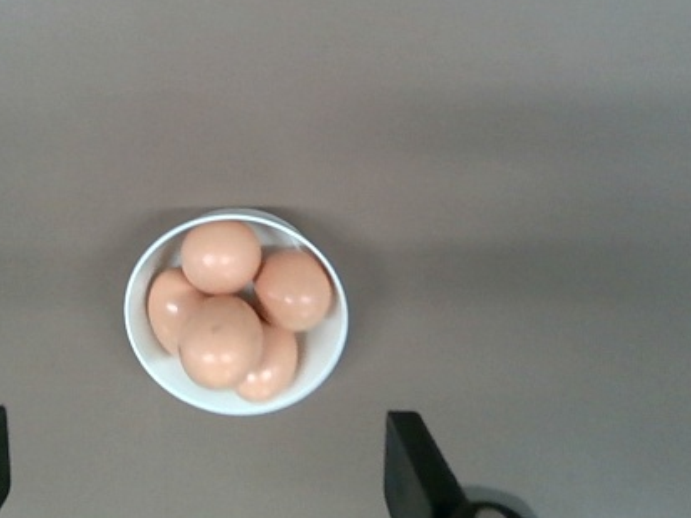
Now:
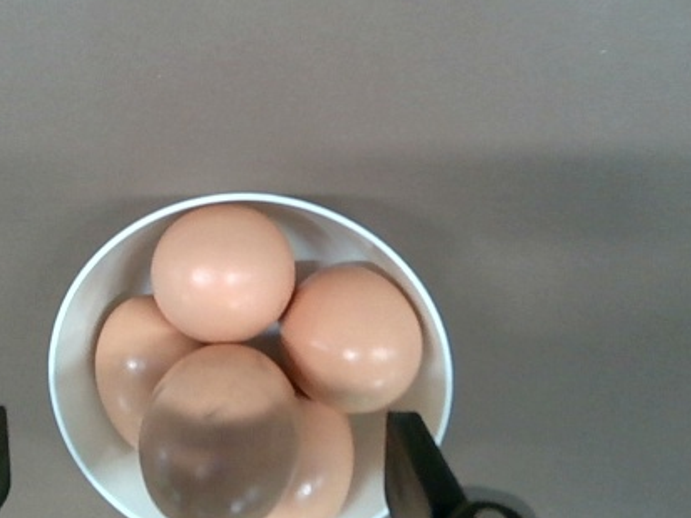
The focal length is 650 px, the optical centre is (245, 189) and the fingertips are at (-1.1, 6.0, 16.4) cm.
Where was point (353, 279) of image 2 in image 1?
[293, 258]
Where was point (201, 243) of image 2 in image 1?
[207, 241]
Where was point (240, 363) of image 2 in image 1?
[230, 307]
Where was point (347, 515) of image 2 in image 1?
[293, 386]
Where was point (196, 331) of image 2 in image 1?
[206, 288]
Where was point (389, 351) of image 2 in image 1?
[310, 297]
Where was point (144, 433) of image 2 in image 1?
[179, 345]
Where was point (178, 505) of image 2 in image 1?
[199, 375]
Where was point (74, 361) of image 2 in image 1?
[137, 307]
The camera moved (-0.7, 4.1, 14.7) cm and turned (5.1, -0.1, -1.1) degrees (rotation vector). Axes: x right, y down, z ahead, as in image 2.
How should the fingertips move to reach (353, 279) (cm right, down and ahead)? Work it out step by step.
Same point in image 1: (293, 258)
Lens distortion: small
Without the rotation = (293, 258) rotated by (-5.1, 0.1, 1.1) degrees = (293, 318)
Parallax in x = 293 - 353 = -60 px
Pixels from centre = 293 - 245 = 48 px
Depth = (focal length × move right - pixels from centre × move ahead) / parallax = (650 × (-0.7) - 48 × 14.7) / (-60) = (-455 - 705.6) / (-60) = -1160.6 / (-60) = 19.3 cm
Right of the camera = (x - centre x) × depth / focal length = (353 - 245) × 19.3 / 650 = 3.2 cm
Down from the camera = (y - centre y) × depth / focal length = (279 - 189) × 19.3 / 650 = 2.7 cm
From the fingertips = (right, down, depth) - fingertips = (3.2, 2.7, 19.3) - (-1.1, 6.0, 16.4) = (4.3, -3.3, 2.9) cm
Would closing now pinch that exact spot? no
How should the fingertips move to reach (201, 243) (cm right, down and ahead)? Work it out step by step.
Same point in image 1: (207, 241)
Lens distortion: small
Without the rotation = (207, 241) rotated by (-5.1, 0.1, 1.1) degrees = (206, 299)
Parallax in y = 299 - 243 = 56 px
Pixels from centre = 299 - 189 = 110 px
Depth = (focal length × move down - pixels from centre × move ahead) / parallax = (650 × 4.1 - 110 × 14.7) / 56 = (2665 - 1617) / 56 = 1048 / 56 = 18.7 cm
Right of the camera = (x - centre x) × depth / focal length = (201 - 245) × 18.7 / 650 = -1.3 cm
Down from the camera = (y - centre y) × depth / focal length = (243 - 189) × 18.7 / 650 = 1.6 cm
From the fingertips = (right, down, depth) - fingertips = (-1.3, 1.6, 18.7) - (-1.1, 6.0, 16.4) = (-0.2, -4.4, 2.3) cm
Would closing now pinch that exact spot? no
